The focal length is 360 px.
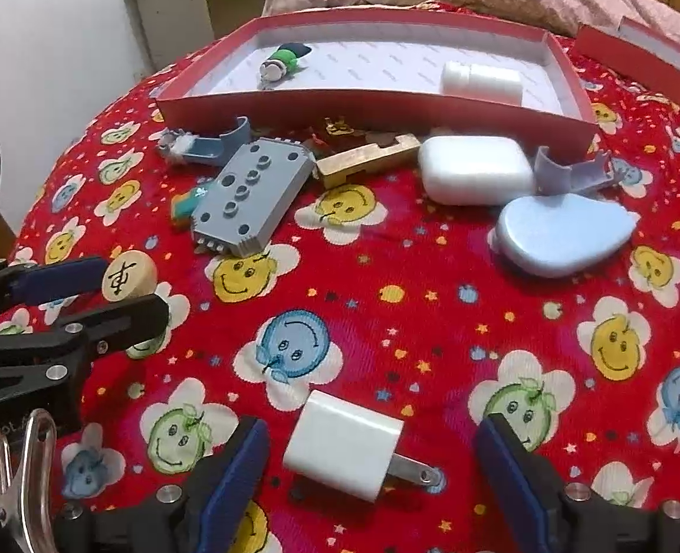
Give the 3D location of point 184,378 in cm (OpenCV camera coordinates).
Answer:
(-6.3, 3.8, 13.1)

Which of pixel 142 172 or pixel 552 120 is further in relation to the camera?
pixel 142 172

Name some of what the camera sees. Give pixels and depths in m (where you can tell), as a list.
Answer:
- white USB charger plug [342,445]: 0.091 m
- red lid [670,71]
- white earbud case [475,169]: 0.150 m
- blue heart-shaped tin [564,233]: 0.133 m
- wooden block [369,160]: 0.171 m

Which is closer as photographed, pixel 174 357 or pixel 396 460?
pixel 396 460

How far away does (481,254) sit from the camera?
0.148 metres

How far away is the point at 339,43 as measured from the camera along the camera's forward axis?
11.50 inches

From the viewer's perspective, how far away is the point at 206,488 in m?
0.073

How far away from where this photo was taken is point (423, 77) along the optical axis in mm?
234

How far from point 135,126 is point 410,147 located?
9.77 inches

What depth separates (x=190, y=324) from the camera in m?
0.145

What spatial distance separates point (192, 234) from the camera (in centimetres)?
16.8

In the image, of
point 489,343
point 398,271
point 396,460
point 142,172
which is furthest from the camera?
point 142,172

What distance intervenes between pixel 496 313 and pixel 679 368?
0.286 feet

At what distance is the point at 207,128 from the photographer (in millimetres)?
226

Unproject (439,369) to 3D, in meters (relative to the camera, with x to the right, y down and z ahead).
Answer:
(0.035, 0.032, 0.121)

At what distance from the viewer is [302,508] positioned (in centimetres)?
9.9

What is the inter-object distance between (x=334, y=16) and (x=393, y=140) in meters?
0.199

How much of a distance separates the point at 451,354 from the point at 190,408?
0.100 m
